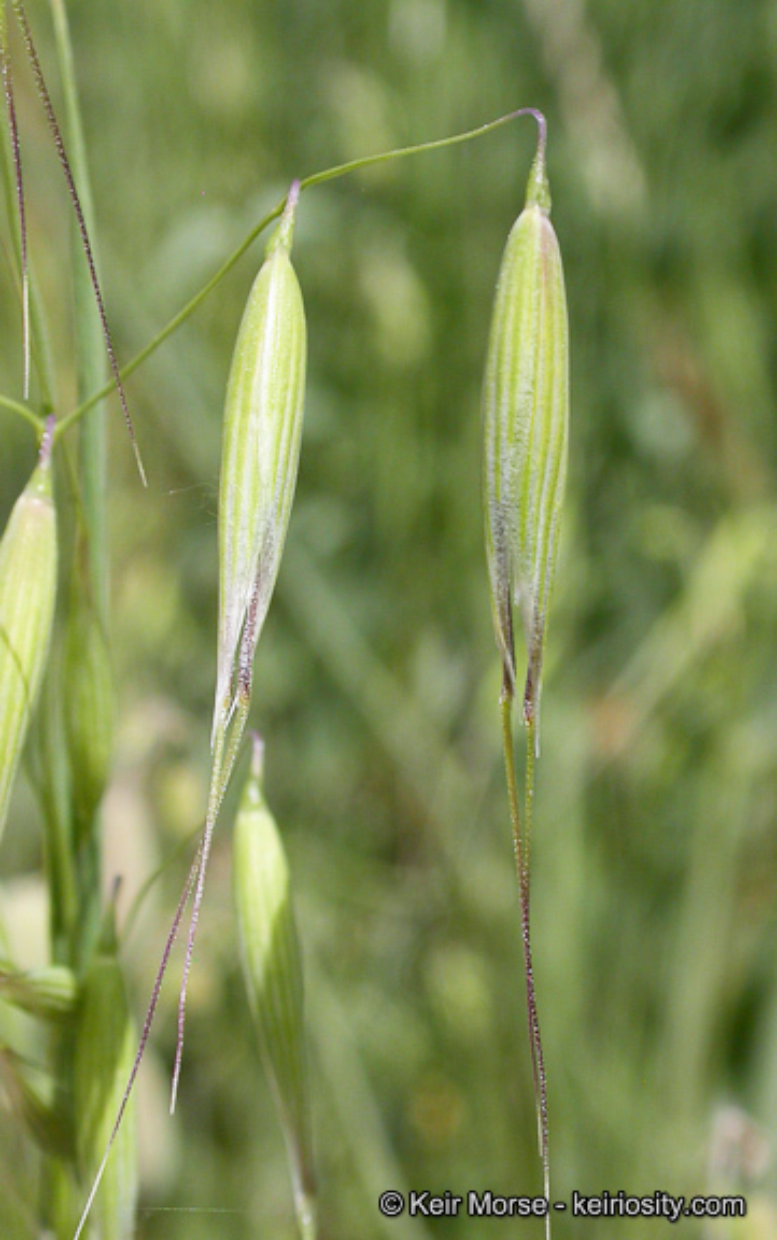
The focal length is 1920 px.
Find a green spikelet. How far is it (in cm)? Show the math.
Pixel: (255, 511)
Endpoints: (171, 1105), (293, 188)
Span in pixels = √((293 − 171)² + (1105 − 188)²) = 925 px
Physical span ≈ 4.2 cm
Depth = focal length × physical span ÷ span in pixels = 1920 × 4.2 ÷ 925 = 8.7 cm
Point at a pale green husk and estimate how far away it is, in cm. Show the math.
Pixel: (526, 433)
Endpoints: (526, 713), (539, 158)
Span in pixels = √((539 − 526)² + (713 − 158)²) = 555 px
Physical span ≈ 2.6 cm
Depth = focal length × physical span ÷ span in pixels = 1920 × 2.6 ÷ 555 = 9.0 cm
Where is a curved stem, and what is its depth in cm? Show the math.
Pixel: (276, 212)
Endpoints: (57, 427), (534, 108)
Span in pixels = √((534 − 57)² + (427 − 108)²) = 574 px
Physical span ≈ 2.4 cm
Depth = focal length × physical span ÷ span in pixels = 1920 × 2.4 ÷ 574 = 8.0 cm
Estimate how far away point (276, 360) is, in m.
0.089
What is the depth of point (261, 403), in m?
0.088
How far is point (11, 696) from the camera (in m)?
0.092
